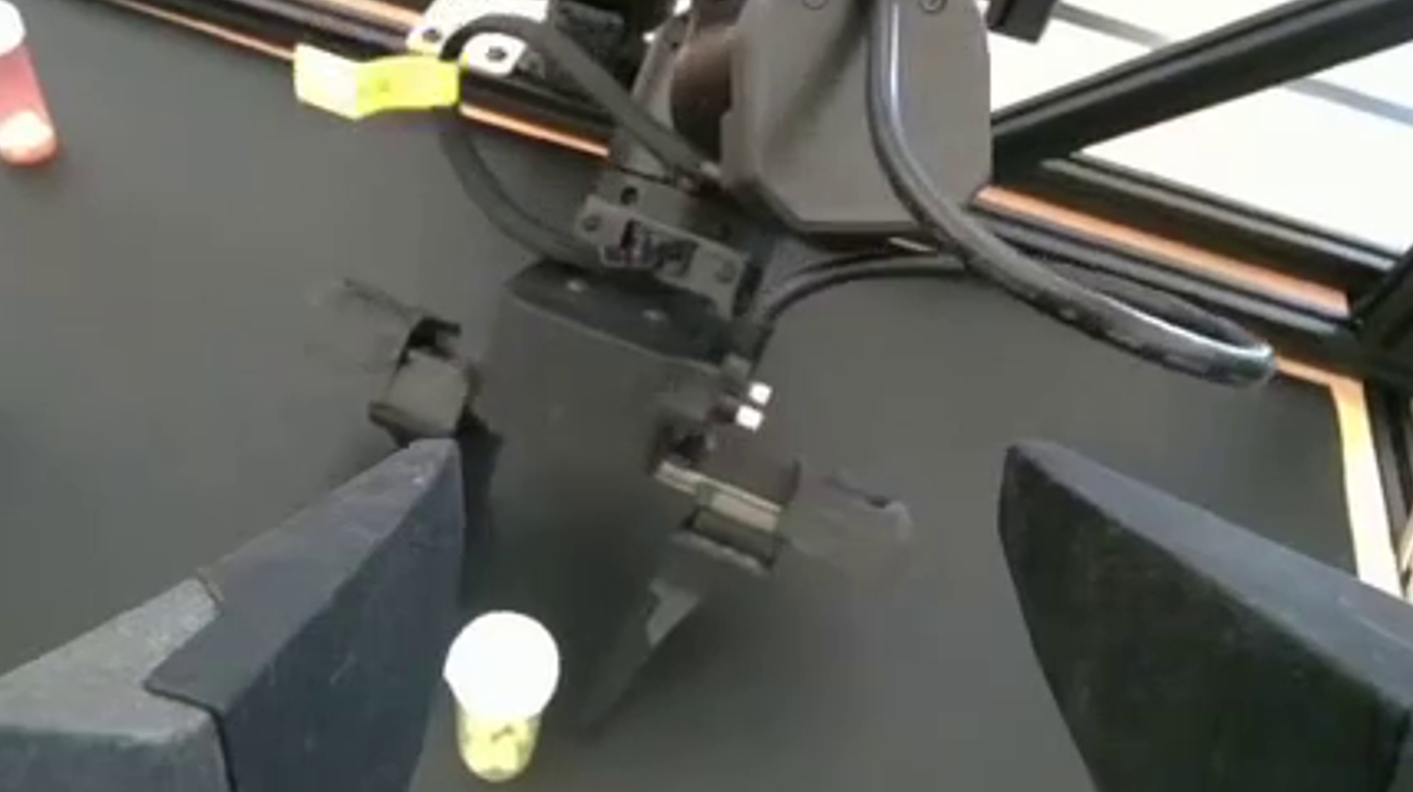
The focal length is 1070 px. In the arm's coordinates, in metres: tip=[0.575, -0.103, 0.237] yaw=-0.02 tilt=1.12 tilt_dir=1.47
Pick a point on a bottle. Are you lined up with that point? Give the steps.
Bottle: at (496, 697)
Spot straight below the gripper: below the picture
Offset right in the picture ≈ -0.015 m
Offset up in the picture ≈ 0.052 m
Picture right, in the arm's axes = (cos(yaw), sin(yaw)) = (cos(-0.02), sin(-0.02)) = (1.000, -0.020)
Picture up, in the arm's axes = (-sin(yaw), cos(yaw)) = (0.020, 1.000)
Move = offset right × picture right + offset up × picture up = -0.015 × (1.000, -0.020) + 0.052 × (0.020, 1.000) = (-0.014, 0.052) m
New position = tip + move = (0.575, -0.103) + (-0.014, 0.052) = (0.561, -0.051) m
Length of the move = √((-0.014)² + 0.052²) = 0.054 m
Lined up (within 0.02 m)? 0.054 ≥ 0.02, so no
